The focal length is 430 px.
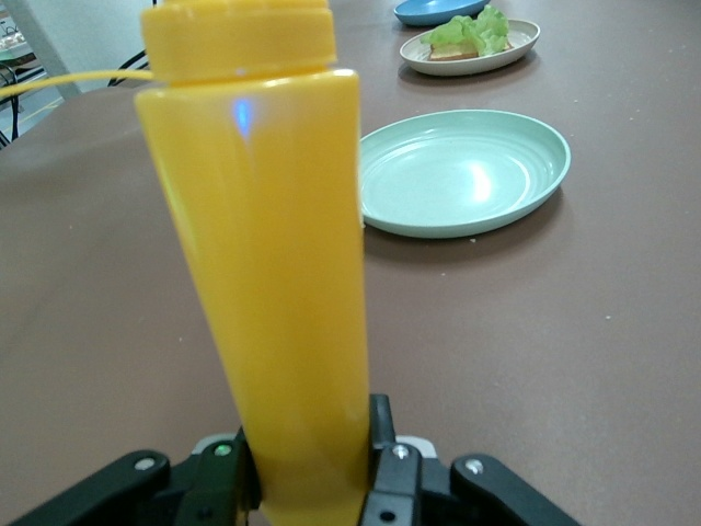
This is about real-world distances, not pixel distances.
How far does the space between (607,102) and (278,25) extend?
1.603ft

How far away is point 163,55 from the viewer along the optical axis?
6.5 centimetres

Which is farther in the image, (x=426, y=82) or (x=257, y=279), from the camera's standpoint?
(x=426, y=82)

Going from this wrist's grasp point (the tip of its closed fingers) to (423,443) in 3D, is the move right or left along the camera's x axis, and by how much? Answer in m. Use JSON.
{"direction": "right", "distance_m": 0.035}

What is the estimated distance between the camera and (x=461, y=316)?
26.6 centimetres

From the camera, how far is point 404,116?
514 millimetres

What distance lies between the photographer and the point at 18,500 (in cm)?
22.9

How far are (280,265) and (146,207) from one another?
44.5 cm

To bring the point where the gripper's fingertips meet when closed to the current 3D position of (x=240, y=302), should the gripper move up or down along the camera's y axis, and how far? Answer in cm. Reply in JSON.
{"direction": "up", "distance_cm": 5.2}

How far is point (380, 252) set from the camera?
32.7cm

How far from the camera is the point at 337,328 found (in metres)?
0.090

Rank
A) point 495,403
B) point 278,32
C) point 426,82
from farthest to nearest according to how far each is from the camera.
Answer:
point 426,82 → point 495,403 → point 278,32

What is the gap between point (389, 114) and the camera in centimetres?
52.8

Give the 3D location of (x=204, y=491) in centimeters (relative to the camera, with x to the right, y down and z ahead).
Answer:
(-3.4, 5.1, 9.5)

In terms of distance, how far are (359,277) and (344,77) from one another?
4.0 centimetres

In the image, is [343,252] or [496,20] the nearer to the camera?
[343,252]

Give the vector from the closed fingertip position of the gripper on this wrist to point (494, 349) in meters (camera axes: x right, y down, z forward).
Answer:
(0.092, -0.011, 0.079)

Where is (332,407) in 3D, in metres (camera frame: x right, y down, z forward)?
(-0.005, 0.034, 0.101)

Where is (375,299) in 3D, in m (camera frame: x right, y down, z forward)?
(0.015, 0.024, 0.290)

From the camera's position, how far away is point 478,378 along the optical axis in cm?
23.1

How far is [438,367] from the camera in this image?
0.791 feet

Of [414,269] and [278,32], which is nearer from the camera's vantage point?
[278,32]

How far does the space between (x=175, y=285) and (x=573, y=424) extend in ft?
0.971

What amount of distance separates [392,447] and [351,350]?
0.040 metres

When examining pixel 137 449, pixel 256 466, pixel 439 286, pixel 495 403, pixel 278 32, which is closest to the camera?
pixel 278 32

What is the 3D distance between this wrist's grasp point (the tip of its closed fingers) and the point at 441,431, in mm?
78

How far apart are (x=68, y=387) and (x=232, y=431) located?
0.443ft
